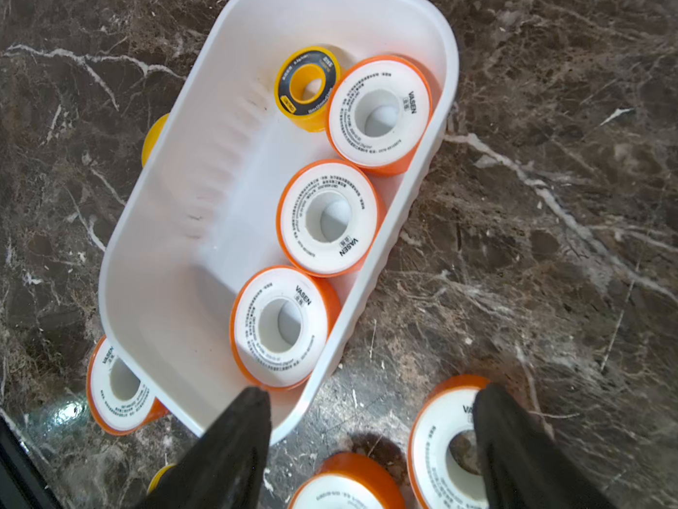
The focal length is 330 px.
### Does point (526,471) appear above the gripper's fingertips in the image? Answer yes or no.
No

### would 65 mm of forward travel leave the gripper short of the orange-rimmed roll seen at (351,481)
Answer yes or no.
No

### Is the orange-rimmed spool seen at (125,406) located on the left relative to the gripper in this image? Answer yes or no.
Yes

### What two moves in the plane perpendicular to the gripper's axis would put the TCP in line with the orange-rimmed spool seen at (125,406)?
182 mm left / 136 mm down

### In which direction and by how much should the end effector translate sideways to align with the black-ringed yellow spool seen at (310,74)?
47 mm left

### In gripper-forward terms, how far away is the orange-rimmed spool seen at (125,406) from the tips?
92 mm

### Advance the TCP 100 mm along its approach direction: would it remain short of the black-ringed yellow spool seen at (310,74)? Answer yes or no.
Yes

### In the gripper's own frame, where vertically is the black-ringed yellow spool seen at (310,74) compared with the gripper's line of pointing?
67 mm up

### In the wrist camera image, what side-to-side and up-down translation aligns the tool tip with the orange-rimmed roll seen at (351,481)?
12 mm left / 119 mm down

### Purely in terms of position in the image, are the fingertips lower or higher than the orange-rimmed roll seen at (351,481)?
Higher

